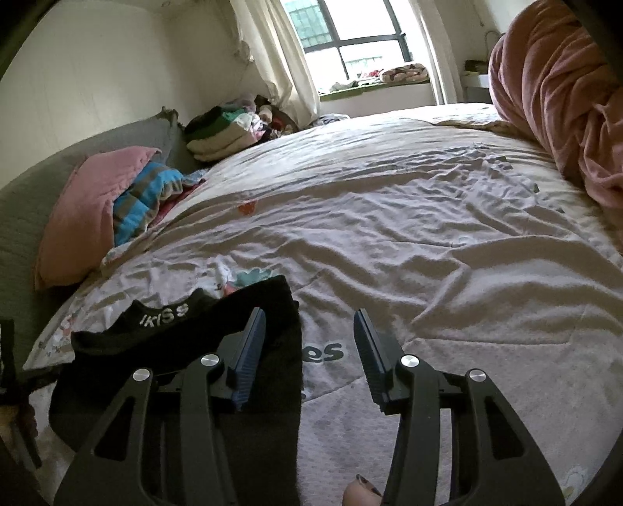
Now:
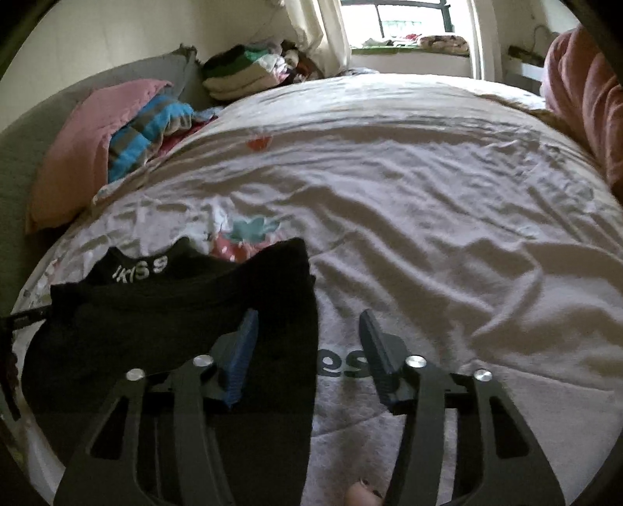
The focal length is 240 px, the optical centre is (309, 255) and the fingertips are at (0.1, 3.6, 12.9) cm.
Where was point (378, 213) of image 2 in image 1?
[339, 254]
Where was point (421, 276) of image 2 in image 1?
[370, 290]
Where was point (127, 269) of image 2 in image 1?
[153, 316]
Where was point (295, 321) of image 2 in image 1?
[288, 332]
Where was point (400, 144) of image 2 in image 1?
[358, 194]
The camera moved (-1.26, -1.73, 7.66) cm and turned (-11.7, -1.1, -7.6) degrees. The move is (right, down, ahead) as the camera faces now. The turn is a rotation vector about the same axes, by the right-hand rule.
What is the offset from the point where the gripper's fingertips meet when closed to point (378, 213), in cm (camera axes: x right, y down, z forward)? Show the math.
Match in image 1: (339, 254)
Lens distortion: too large to triangulate
Estimated depth ≈ 18.5 cm
Right of the camera ≈ 5.5 cm
Down from the camera ≈ -3.4 cm
From the fingertips = (right, down, depth) - fingertips = (5.5, -3.4, 18.5) - (0.1, 3.6, 12.9) = (5.4, -7.0, 5.6) cm
If I closed now, would that point be between the fingertips? no
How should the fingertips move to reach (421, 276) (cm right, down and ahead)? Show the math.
Match in image 1: (370, 290)
Lens distortion: too large to triangulate
Estimated depth ≈ 14.1 cm
Right of the camera ≈ 7.2 cm
Down from the camera ≈ 1.3 cm
From the fingertips = (right, down, depth) - fingertips = (7.2, 1.3, 14.1) - (0.1, 3.6, 12.9) = (7.1, -2.3, 1.2) cm
If I closed now, would that point be between the fingertips? no
